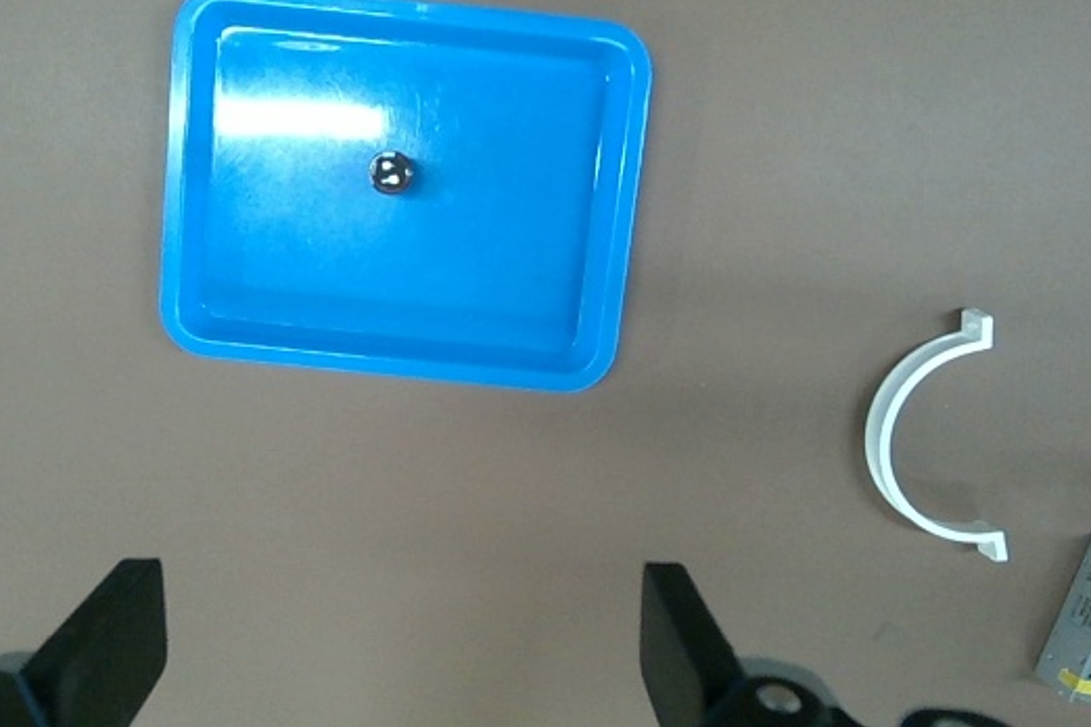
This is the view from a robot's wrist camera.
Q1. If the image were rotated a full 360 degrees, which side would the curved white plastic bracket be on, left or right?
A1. right

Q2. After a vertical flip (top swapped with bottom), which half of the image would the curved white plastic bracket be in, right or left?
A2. right

